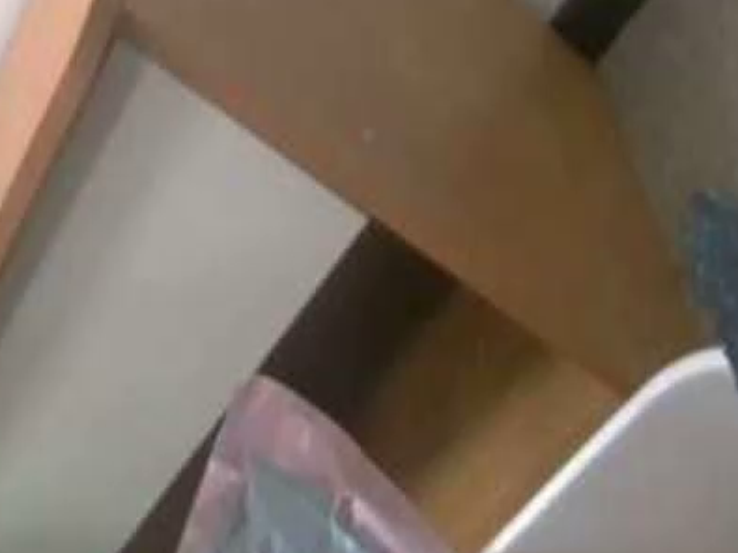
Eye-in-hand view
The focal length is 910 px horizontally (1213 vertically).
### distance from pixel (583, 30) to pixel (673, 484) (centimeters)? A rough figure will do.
54

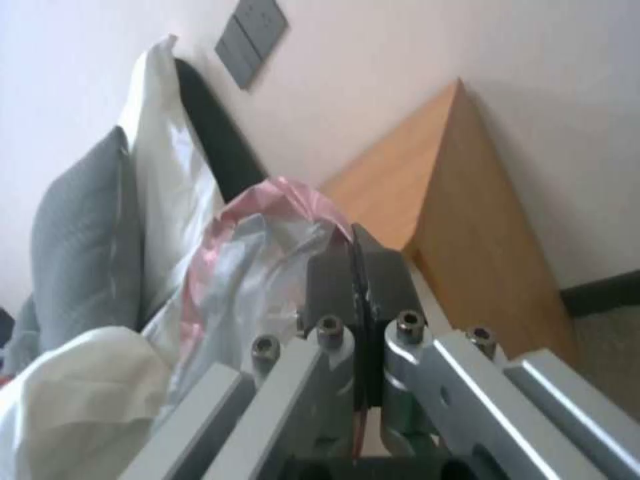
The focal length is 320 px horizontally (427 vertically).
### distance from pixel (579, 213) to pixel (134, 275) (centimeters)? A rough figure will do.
85

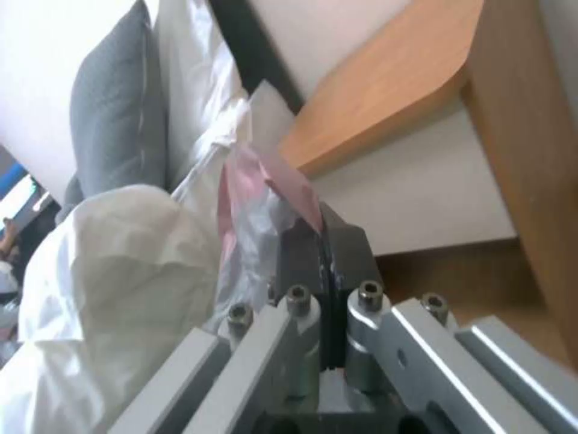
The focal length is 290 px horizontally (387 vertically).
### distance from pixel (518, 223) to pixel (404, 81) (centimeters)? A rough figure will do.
16

